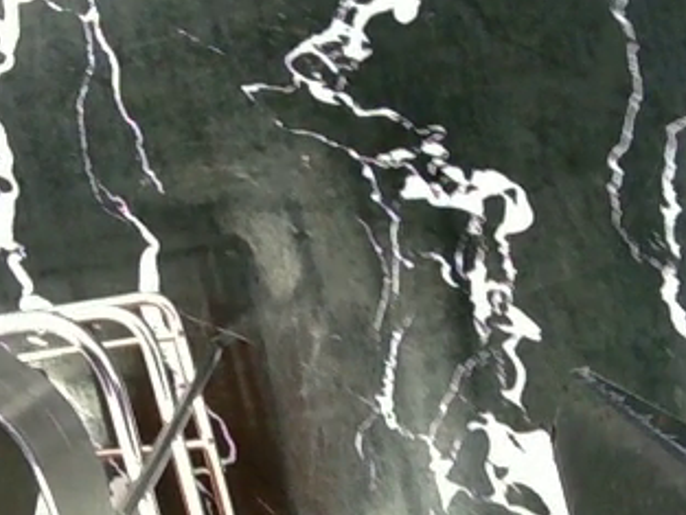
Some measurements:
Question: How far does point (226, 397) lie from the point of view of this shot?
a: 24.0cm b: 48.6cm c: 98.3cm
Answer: a: 24.0cm

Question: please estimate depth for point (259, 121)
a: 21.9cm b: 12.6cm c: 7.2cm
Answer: a: 21.9cm

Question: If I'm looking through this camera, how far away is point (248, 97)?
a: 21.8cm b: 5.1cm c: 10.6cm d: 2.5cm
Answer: a: 21.8cm

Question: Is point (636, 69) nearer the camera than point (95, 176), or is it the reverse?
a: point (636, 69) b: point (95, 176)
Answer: a: point (636, 69)

